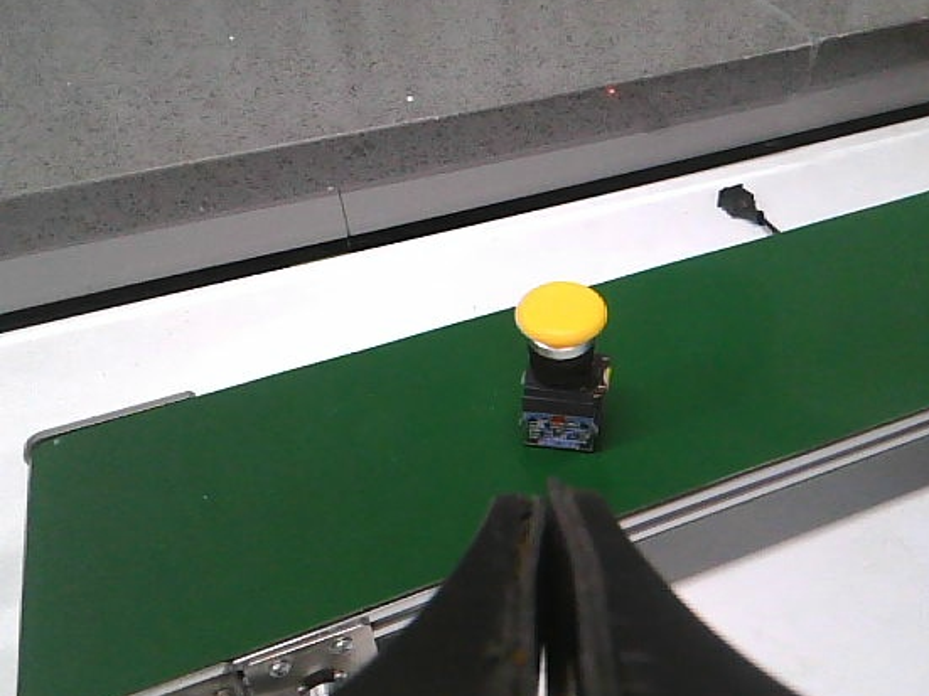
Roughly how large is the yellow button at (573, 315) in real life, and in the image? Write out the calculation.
Actual span ≈ 3.7 cm
Endpoints: (515, 315), (606, 315)
Apparent span = 606 - 515 = 91 px
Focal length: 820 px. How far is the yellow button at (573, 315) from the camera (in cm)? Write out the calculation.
Distance from the camera = focal length × actual span / apparent span = 820 × 3.7 / 91 = 33.3 cm
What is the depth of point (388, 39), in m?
0.651
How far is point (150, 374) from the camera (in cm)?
52.5
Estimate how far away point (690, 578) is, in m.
0.411
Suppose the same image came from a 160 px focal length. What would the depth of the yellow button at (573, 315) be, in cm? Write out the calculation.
Distance from the camera = focal length × actual span / apparent span = 160 × 3.7 / 91 = 6.5 cm
